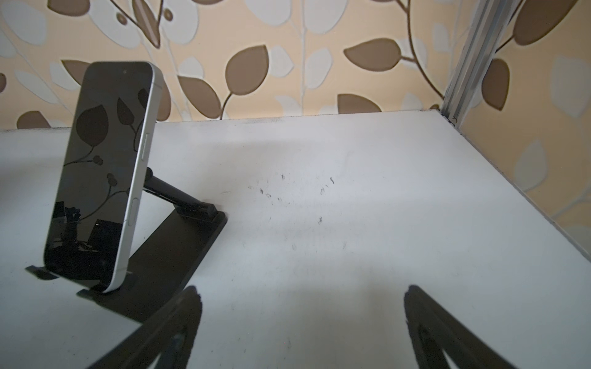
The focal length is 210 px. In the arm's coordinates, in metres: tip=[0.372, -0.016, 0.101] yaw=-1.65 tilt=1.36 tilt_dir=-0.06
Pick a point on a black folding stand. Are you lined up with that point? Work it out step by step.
Black folding stand: at (173, 246)
Spot straight below the gripper: (309, 358)
Gap right in the picture ≈ -0.142 m
Gap up in the picture ≈ 0.087 m
Picture right, in the arm's axes = (cos(yaw), sin(yaw)) = (cos(-1.65), sin(-1.65)) = (-0.079, -0.997)
Picture up, in the arm's axes = (-sin(yaw), cos(yaw)) = (0.997, -0.079)
Move = gap right × picture right + gap up × picture up = -0.142 × (-0.079, -0.997) + 0.087 × (0.997, -0.079) = (0.098, 0.135) m
Target = tip + move = (0.372, -0.016) + (0.098, 0.135) = (0.470, 0.119) m
Distance to move = √(0.098² + 0.135²) = 0.167 m
Lined up (within 0.02 m)? 0.167 ≥ 0.02, so no
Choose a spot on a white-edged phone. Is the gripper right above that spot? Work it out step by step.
White-edged phone: at (102, 172)
Spot straight below the gripper: (309, 358)
Gap right in the picture ≈ -0.138 m
Gap up in the picture ≈ 0.072 m
Picture right, in the arm's axes = (cos(yaw), sin(yaw)) = (cos(-1.65), sin(-1.65)) = (-0.079, -0.997)
Picture up, in the arm's axes = (-sin(yaw), cos(yaw)) = (0.997, -0.079)
Move = gap right × picture right + gap up × picture up = -0.138 × (-0.079, -0.997) + 0.072 × (0.997, -0.079) = (0.083, 0.132) m
Target = tip + move = (0.372, -0.016) + (0.083, 0.132) = (0.455, 0.116) m
Distance to move = √(0.083² + 0.132²) = 0.156 m
Lined up (within 0.02 m)? 0.156 ≥ 0.02, so no
